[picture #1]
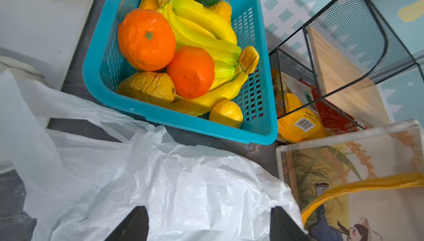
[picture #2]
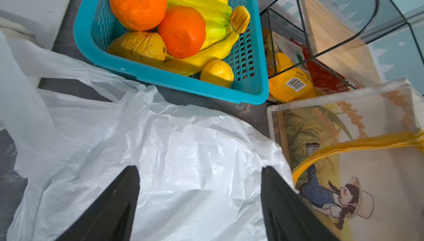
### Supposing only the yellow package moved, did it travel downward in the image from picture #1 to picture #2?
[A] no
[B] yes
[A] no

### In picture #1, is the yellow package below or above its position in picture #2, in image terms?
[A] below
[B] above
[A] below

